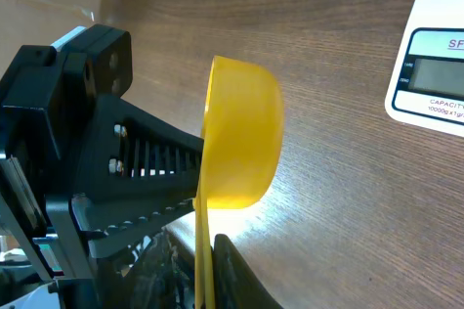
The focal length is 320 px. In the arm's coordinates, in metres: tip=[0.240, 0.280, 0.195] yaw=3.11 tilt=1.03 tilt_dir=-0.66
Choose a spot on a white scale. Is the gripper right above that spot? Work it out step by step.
White scale: at (446, 97)
Spot straight below the gripper: (433, 202)
Error right in the picture: about 0.016 m
Error up in the picture: about 0.070 m
Picture right, in the arm's axes = (cos(yaw), sin(yaw)) = (cos(3.11), sin(3.11)) = (-1.000, 0.032)
Picture up, in the arm's axes = (-sin(yaw), cos(yaw)) = (-0.032, -1.000)
Move = error right * picture right + error up * picture up = 0.016 * (-1.000, 0.032) + 0.070 * (-0.032, -1.000) = (-0.018, -0.069) m
Target = tip + move = (0.240, 0.280) + (-0.018, -0.069) = (0.222, 0.211) m
Distance to move = sqrt((-0.018)^2 + (-0.069)^2) = 0.071 m
Lined up (within 0.02 m)? 0.071 >= 0.02, so no
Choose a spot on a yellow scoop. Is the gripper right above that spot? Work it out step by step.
Yellow scoop: at (242, 122)
Spot straight below the gripper: (433, 202)
Error right in the picture: about -0.010 m
Error up in the picture: about 0.042 m
Picture right, in the arm's axes = (cos(yaw), sin(yaw)) = (cos(3.11), sin(3.11)) = (-1.000, 0.032)
Picture up, in the arm's axes = (-sin(yaw), cos(yaw)) = (-0.032, -1.000)
Move = error right * picture right + error up * picture up = -0.010 * (-1.000, 0.032) + 0.042 * (-0.032, -1.000) = (0.009, -0.042) m
Target = tip + move = (0.240, 0.280) + (0.009, -0.042) = (0.249, 0.238) m
Distance to move = sqrt(0.009^2 + (-0.042)^2) = 0.043 m
Lined up (within 0.02 m)? 0.043 >= 0.02, so no
